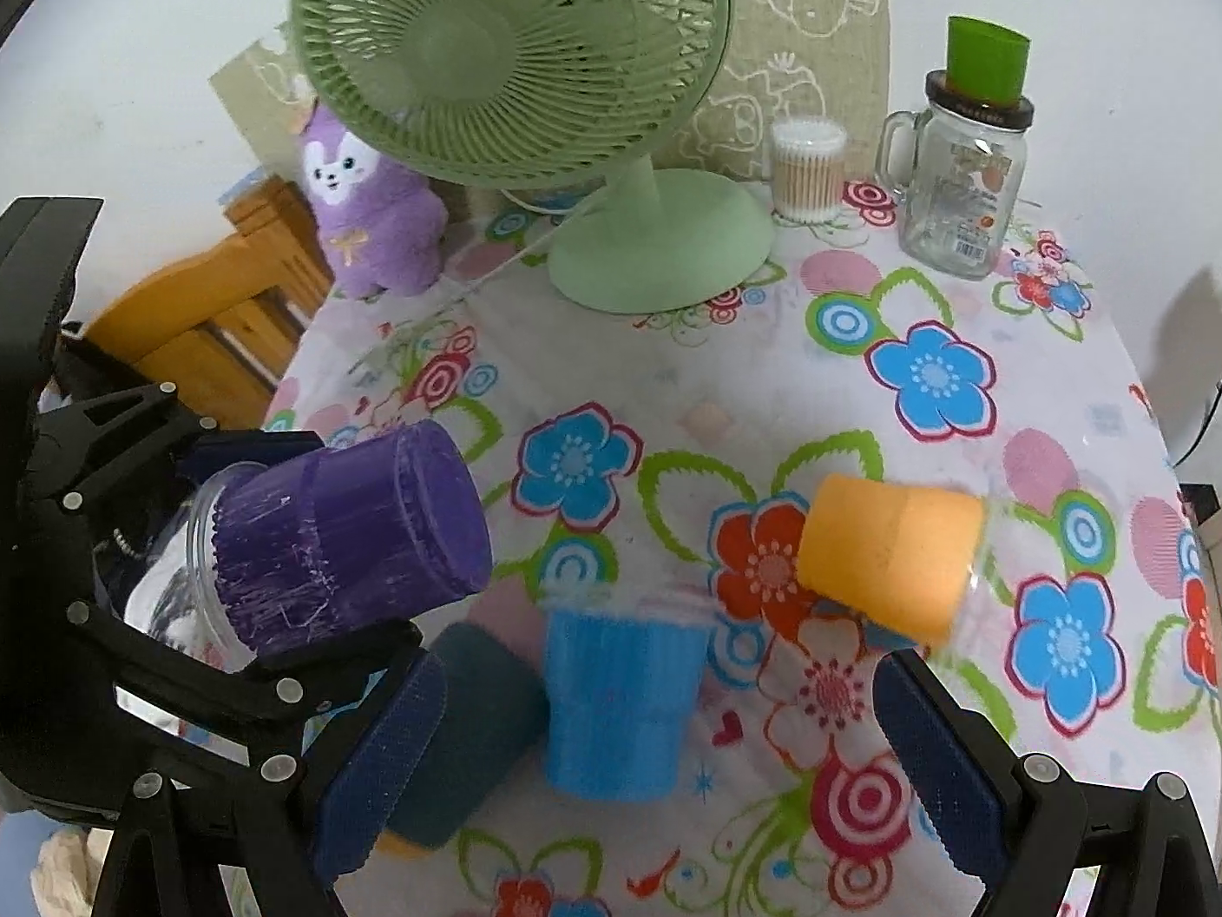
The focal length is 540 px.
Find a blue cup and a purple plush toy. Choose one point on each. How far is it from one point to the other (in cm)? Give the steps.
Blue cup: at (620, 676), depth: about 18.1 cm
Purple plush toy: at (380, 217), depth: about 34.7 cm
Gap in the image plane: about 36.3 cm
Depth gap = 34.7 - 18.1 = 16.6 cm
Straight-line distance = sqrt(gap in the image plane^2 + depth gap^2) = sqrt(36.3^2 + 16.6^2) = 39.9 cm
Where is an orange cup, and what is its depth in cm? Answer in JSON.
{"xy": [886, 550], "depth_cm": 19.0}
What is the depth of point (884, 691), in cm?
10.3
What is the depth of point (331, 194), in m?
0.325
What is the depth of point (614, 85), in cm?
17.5
